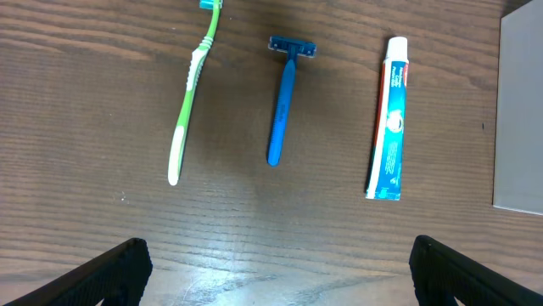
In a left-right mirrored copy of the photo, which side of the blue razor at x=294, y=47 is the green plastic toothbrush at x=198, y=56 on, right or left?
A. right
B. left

A. right

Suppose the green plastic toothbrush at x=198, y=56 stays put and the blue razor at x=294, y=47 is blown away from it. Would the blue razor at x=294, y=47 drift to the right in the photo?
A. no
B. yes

B. yes

